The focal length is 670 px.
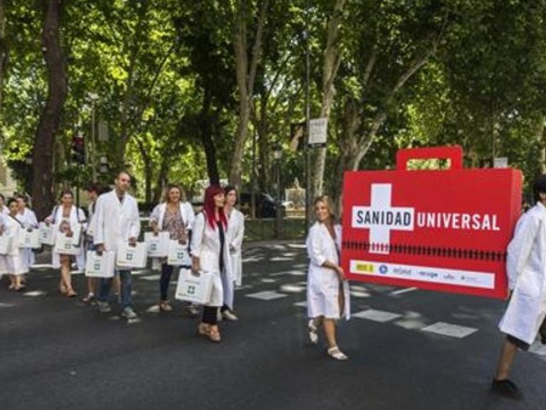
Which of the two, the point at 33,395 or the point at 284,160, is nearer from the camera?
the point at 33,395

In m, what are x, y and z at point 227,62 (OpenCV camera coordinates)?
(-1.78, -5.63, 26.37)

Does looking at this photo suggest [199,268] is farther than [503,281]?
Yes

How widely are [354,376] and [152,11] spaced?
24.7m

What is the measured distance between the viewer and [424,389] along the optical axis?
216 inches

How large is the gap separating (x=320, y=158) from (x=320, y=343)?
15.0 metres

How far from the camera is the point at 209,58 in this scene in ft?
86.1

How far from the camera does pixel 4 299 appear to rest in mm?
10039

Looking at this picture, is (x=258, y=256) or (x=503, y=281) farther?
(x=258, y=256)

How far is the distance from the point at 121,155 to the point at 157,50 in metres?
5.67

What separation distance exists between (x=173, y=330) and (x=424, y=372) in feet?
10.2

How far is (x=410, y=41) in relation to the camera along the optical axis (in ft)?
82.9

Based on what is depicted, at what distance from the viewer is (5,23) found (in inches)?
824

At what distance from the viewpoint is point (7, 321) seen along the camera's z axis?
8.34 m

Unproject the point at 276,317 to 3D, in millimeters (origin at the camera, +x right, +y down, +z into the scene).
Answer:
(52, 1457, 8604)

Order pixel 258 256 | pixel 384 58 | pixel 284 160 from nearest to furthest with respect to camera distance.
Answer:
pixel 258 256 → pixel 384 58 → pixel 284 160

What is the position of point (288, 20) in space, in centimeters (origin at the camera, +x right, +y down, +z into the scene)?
(61, -727, 2624)

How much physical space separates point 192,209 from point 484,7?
15.3m

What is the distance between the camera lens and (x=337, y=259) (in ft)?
21.3

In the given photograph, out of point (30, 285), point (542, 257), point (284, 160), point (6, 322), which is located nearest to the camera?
point (542, 257)

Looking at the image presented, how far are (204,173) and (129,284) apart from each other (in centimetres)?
5353

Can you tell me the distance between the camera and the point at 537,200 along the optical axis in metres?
5.09

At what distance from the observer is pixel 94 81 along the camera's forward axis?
3478 centimetres
